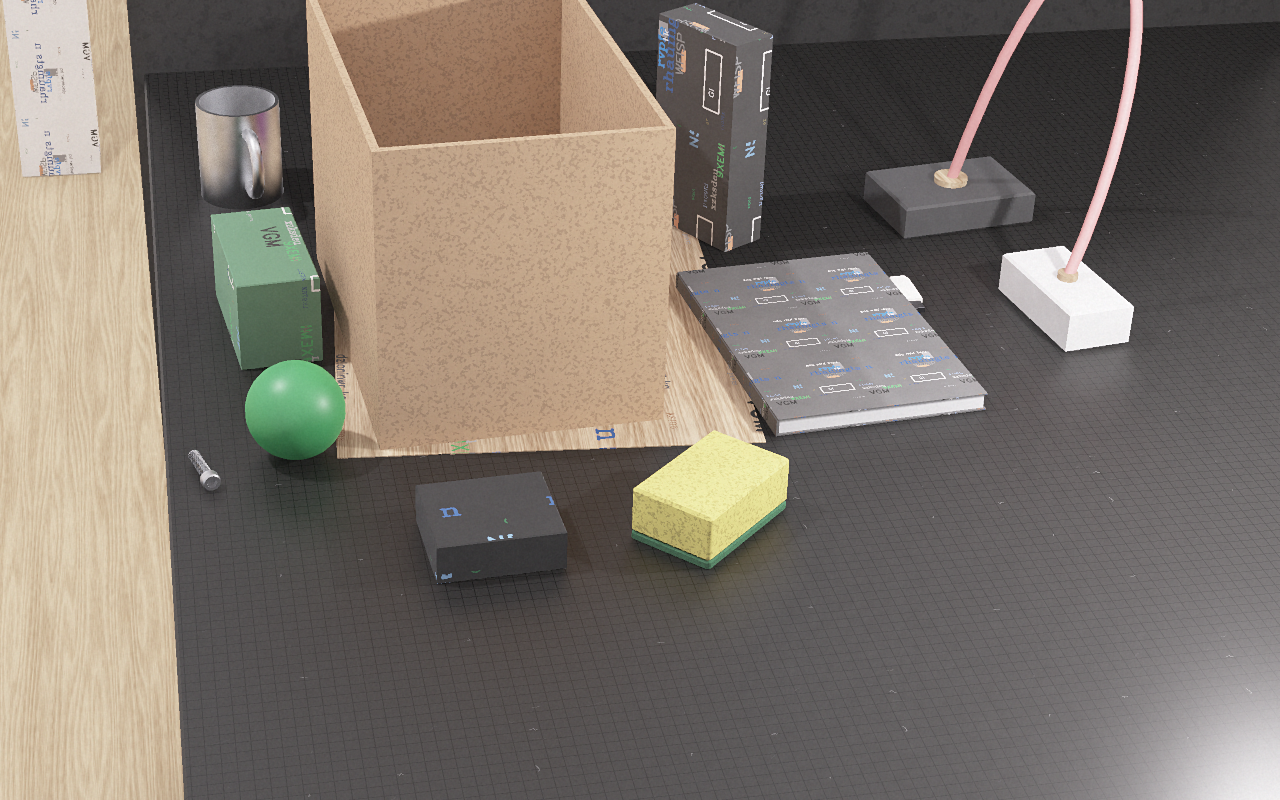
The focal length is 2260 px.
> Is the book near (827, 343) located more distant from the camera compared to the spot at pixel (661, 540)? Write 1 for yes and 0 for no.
1
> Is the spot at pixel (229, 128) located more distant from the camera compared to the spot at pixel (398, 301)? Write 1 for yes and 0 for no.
1
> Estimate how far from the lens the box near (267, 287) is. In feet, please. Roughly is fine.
Somewhere near 5 ft.
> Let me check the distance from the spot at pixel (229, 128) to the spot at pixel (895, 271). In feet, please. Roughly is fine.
Just about 2 ft.
